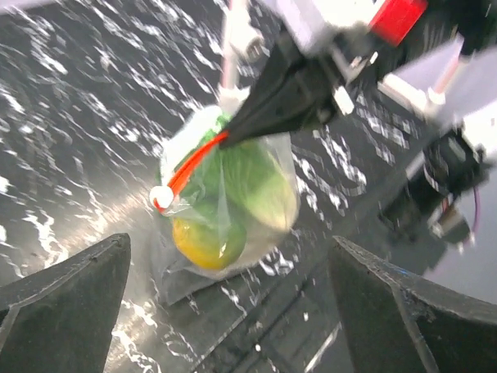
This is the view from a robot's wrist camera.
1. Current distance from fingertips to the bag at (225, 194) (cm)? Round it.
17
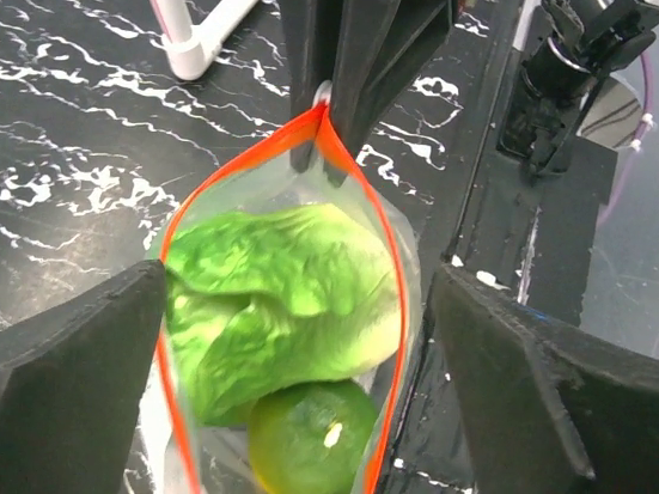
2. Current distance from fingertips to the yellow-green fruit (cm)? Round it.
13
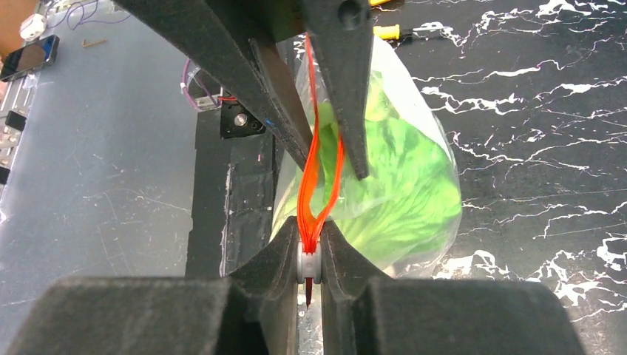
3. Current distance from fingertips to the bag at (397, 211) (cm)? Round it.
6
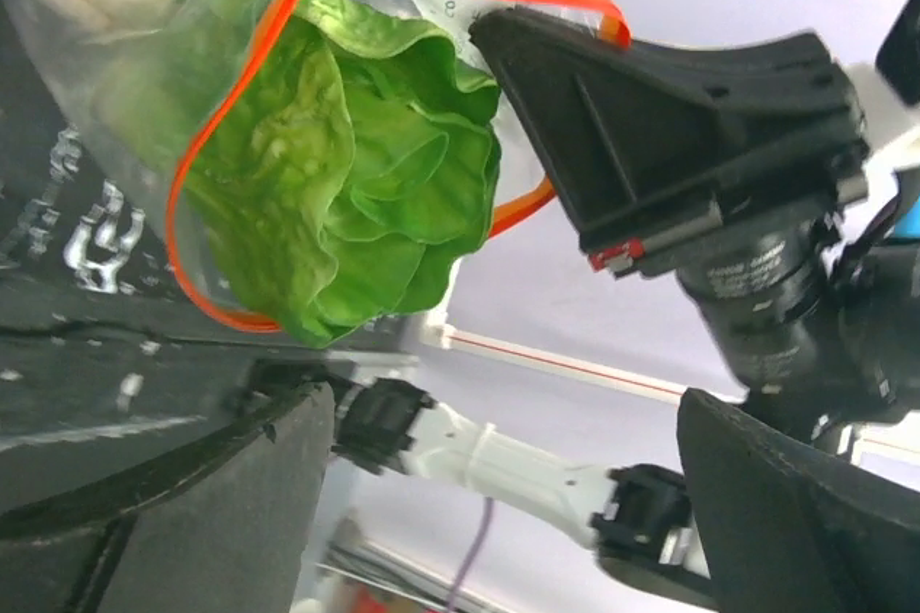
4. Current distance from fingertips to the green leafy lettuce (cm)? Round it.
8
